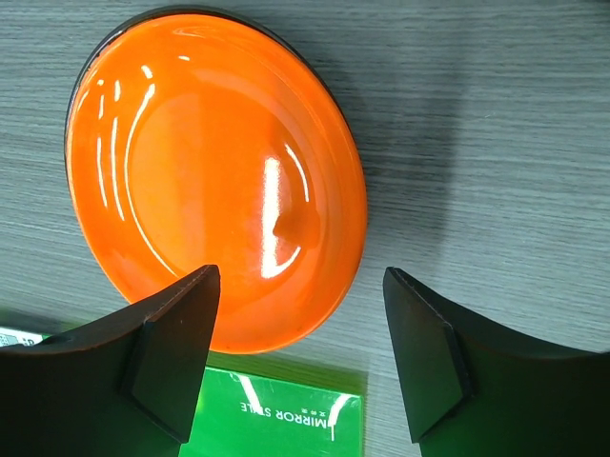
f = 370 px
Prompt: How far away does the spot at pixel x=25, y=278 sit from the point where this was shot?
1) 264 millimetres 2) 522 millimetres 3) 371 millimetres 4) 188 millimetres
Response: 1

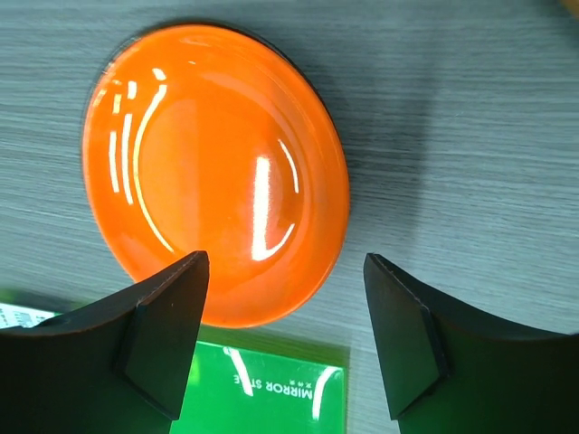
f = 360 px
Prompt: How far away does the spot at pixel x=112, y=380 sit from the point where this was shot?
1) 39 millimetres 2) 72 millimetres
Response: 2

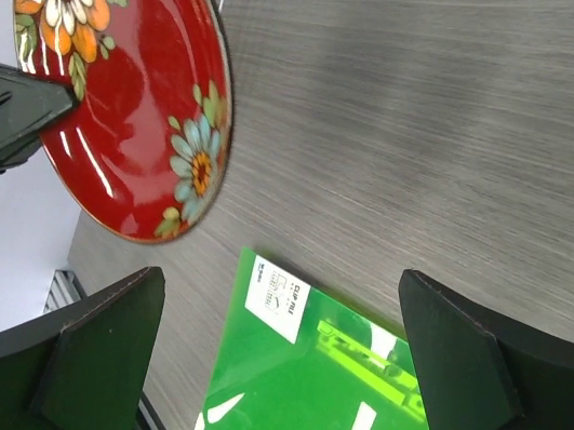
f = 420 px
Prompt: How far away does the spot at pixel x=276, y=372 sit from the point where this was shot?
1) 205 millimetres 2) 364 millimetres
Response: 2

